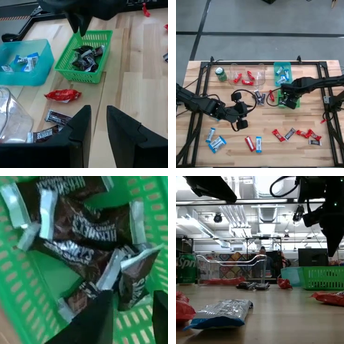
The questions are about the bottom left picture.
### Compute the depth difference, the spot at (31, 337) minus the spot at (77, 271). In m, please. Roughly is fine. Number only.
-0.03

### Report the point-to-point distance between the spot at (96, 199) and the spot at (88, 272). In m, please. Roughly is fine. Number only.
0.05

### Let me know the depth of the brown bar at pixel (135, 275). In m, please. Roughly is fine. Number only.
0.16

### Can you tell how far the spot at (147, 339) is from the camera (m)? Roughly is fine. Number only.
0.17

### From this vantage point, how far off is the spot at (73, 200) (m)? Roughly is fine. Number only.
0.17

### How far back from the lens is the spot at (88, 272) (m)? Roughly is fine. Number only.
0.17

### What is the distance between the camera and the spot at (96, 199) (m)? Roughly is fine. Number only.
0.18

